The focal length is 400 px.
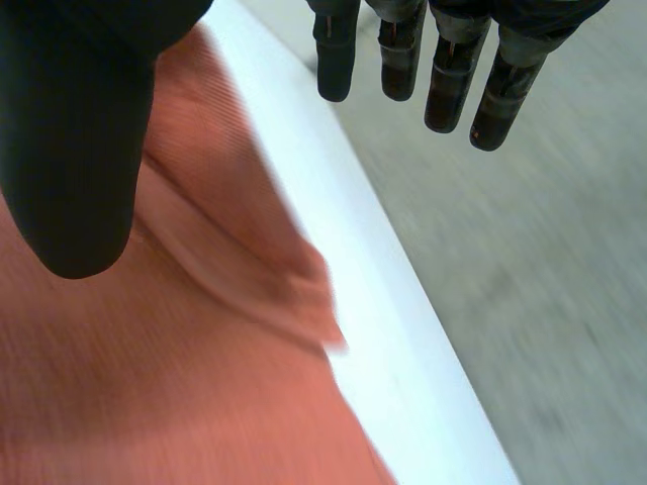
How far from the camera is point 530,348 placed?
1.757 ft

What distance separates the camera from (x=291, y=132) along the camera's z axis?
21.72 inches

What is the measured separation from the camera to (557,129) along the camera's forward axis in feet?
1.887

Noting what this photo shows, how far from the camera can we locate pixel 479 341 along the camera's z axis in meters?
0.573

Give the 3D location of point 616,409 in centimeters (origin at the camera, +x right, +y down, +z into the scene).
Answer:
(35.5, 20.4, 47.2)

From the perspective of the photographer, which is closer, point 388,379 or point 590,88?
point 388,379

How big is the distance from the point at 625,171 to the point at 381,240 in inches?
13.07

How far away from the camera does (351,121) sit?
2.592 feet

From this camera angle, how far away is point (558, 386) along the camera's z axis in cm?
50.8

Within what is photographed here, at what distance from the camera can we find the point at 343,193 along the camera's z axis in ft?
1.888

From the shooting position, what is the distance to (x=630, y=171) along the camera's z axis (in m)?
0.515

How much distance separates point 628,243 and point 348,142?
470 mm

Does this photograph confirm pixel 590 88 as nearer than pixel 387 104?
Yes

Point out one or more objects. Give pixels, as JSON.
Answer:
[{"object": "towel", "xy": [152, 405]}]

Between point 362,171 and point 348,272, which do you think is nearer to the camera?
point 348,272

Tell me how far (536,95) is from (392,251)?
1.061ft

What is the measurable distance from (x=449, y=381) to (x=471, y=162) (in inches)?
13.49

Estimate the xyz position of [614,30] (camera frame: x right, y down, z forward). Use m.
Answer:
(0.419, -0.297, 0.562)
